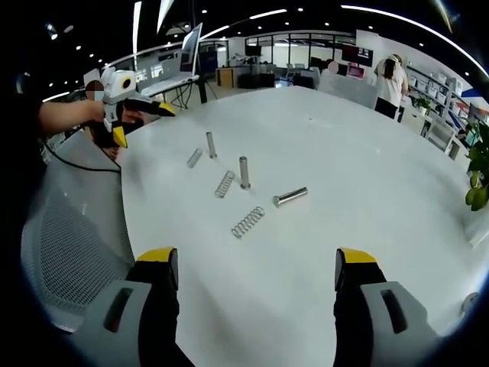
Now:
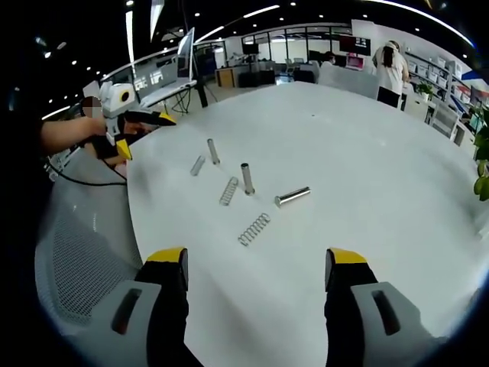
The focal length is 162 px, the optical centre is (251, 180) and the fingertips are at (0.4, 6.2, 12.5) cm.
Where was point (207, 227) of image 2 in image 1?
[200, 218]
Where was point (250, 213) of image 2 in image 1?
[245, 206]
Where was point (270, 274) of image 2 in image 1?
[263, 267]
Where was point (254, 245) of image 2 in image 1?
[247, 237]
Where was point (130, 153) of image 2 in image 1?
[126, 141]
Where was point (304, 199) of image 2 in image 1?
[301, 199]
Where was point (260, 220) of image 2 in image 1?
[255, 213]
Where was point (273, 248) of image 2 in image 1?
[267, 242]
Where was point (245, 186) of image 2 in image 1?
[241, 180]
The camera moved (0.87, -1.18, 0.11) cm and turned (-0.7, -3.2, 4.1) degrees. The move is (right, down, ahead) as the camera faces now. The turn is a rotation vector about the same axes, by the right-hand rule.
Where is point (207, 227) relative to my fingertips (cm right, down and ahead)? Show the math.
In image 1: (200, 218)
Lens distortion: small
Without the rotation = (200, 218) rotated by (0.7, 3.2, -4.1) degrees = (213, 219)
Shift in y = 219 - 227 = -8 px, too small to triangulate
Depth by eye ~ 22.7 cm
Right of the camera ~ -6.5 cm
Down from the camera ~ 6.9 cm
Offset = (right, down, depth) - fingertips = (-6.5, 6.9, 22.7) - (0.4, 6.2, 12.5) = (-6.9, 0.7, 10.2) cm
Between the fingers? no
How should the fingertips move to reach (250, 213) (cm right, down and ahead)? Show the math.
In image 1: (245, 206)
Lens distortion: small
Without the rotation = (245, 206) rotated by (0.7, 3.2, -4.1) degrees = (256, 204)
Shift in y = 204 - 213 = -9 px, too small to triangulate
Depth by eye ~ 23.7 cm
Right of the camera ~ 0.0 cm
Down from the camera ~ 4.9 cm
Offset = (right, down, depth) - fingertips = (0.0, 4.9, 23.7) - (0.4, 6.2, 12.5) = (-0.4, -1.3, 11.2) cm
Between the fingers? no
